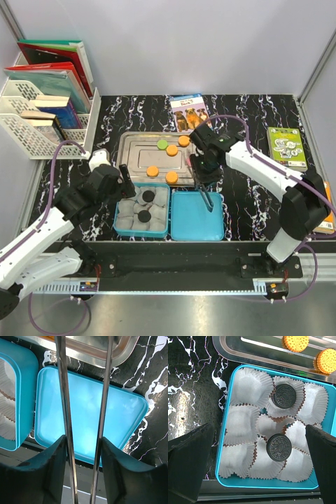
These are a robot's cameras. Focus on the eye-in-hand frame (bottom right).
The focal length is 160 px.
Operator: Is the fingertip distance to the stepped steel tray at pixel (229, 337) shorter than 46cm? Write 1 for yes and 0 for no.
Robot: 1
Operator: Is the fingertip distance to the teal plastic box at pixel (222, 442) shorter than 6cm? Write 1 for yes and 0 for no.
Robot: 0
